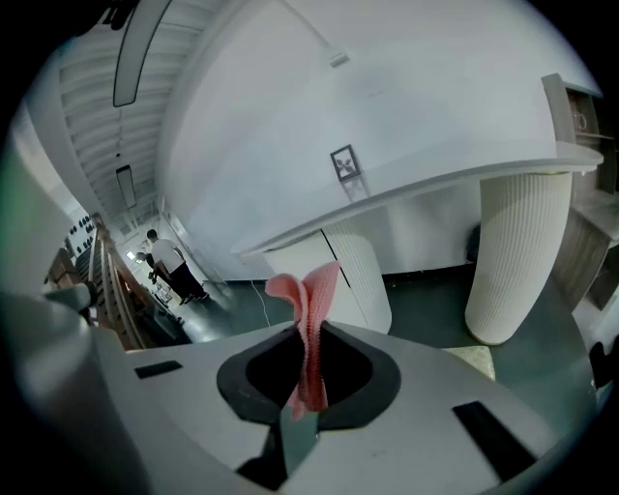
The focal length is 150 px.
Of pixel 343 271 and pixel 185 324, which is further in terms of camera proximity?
pixel 185 324

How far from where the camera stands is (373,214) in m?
0.73

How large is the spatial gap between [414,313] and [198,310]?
3.01 meters

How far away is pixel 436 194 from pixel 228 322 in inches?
84.20

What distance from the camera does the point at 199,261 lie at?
2.63 metres

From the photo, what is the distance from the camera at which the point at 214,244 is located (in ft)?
5.95

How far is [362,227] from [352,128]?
0.50m

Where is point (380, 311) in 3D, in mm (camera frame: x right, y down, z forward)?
(315, 290, 589)

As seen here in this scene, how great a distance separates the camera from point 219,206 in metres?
1.31

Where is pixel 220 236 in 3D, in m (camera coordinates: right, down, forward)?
(-1.117, -0.138, 1.625)

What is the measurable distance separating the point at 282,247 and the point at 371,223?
0.59 metres

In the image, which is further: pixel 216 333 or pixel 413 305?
pixel 216 333

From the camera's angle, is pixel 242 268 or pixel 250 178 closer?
pixel 250 178

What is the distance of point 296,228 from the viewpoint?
26.7 cm

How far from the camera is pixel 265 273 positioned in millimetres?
1586

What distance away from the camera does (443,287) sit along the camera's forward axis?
684 mm

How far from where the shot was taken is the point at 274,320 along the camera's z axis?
120.1 centimetres
